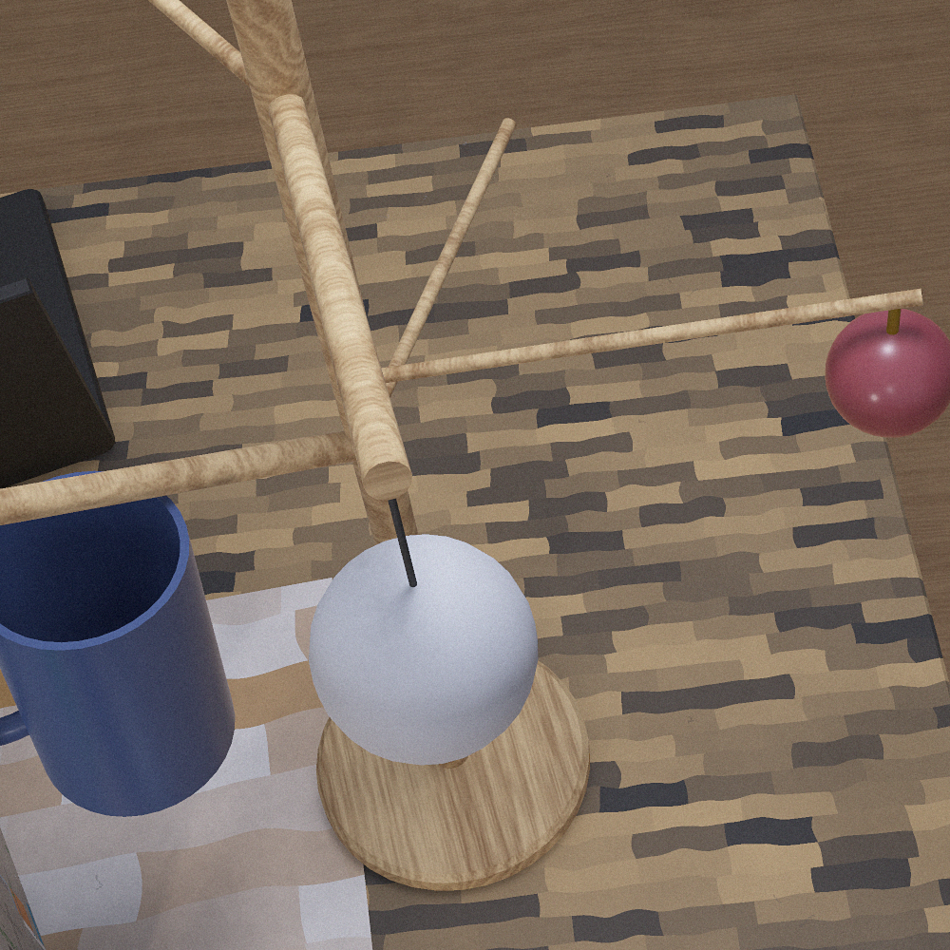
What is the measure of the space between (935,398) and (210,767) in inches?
11.33

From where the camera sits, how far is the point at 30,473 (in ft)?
3.14

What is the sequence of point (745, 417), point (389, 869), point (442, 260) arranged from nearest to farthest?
point (442, 260)
point (389, 869)
point (745, 417)

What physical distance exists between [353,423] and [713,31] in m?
1.83

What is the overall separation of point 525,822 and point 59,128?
1558 millimetres

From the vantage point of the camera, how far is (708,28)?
2111 millimetres

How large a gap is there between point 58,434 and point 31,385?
2.76 inches

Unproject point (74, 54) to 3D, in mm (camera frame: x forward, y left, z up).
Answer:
(2221, 505, 530)

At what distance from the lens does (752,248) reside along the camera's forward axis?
3.300ft

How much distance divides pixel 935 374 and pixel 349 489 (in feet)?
1.41

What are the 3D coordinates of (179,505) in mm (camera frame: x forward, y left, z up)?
(938, 158, -16)

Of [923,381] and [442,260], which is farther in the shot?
[442,260]

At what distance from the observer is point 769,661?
839 millimetres

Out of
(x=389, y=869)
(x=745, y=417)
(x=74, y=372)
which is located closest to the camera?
(x=389, y=869)

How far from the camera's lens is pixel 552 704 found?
0.82 metres

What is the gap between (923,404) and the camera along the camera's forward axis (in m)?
0.56

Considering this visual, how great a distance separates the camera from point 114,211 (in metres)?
1.09

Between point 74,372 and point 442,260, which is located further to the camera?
point 74,372

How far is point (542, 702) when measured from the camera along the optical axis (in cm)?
82.3

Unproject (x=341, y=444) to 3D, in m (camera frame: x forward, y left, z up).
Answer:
(0.619, 0.047, 0.011)

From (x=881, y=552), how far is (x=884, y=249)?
105.4 centimetres

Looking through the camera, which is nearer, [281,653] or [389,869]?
[389,869]

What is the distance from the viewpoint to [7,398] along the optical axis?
2.815 feet
